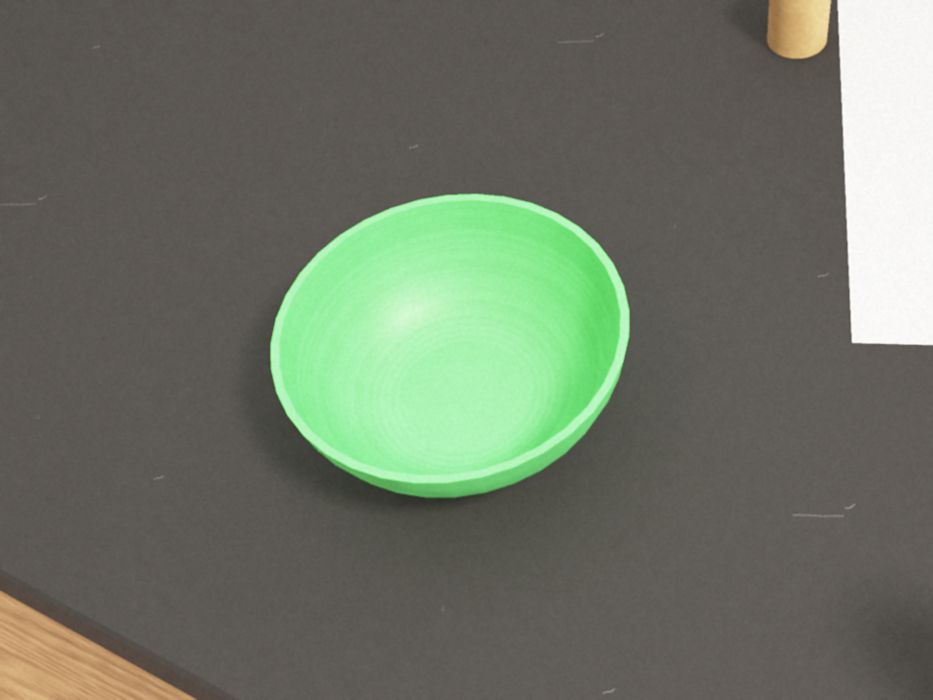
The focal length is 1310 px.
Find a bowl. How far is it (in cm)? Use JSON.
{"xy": [451, 344], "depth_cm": 53.2}
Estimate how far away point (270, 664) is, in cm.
46.4
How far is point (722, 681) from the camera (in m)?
0.437
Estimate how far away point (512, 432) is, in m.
0.503
